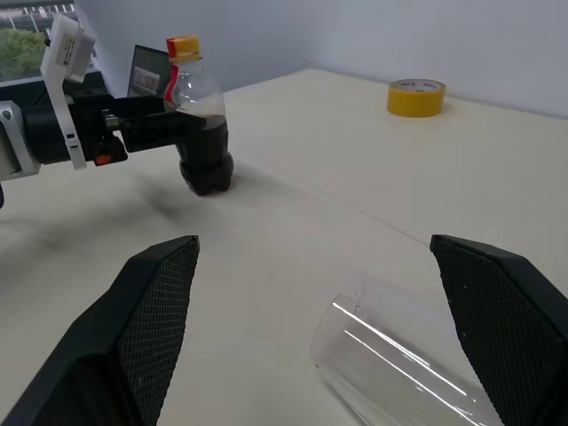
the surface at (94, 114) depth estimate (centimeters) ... 30
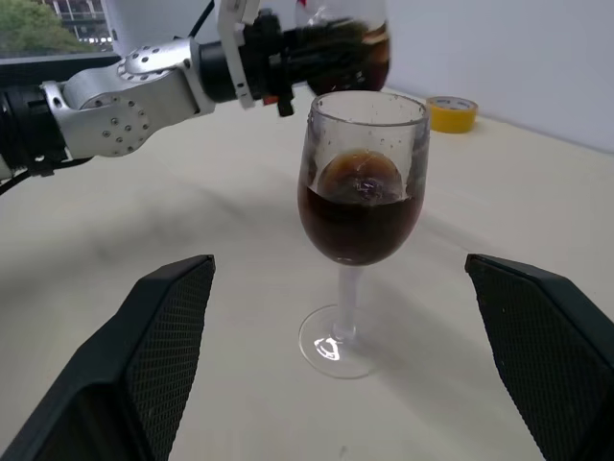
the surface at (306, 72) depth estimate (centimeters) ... 30
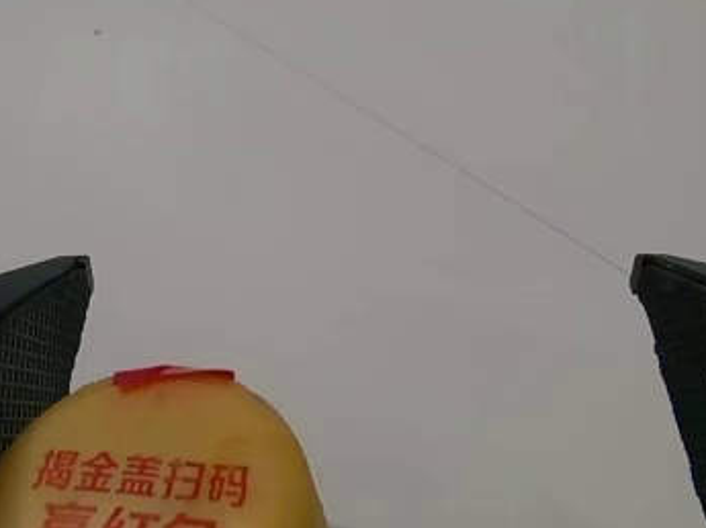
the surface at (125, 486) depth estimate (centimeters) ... 7
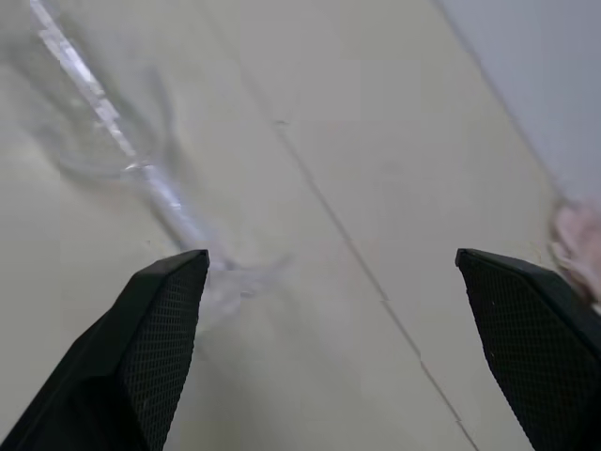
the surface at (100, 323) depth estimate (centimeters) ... 6
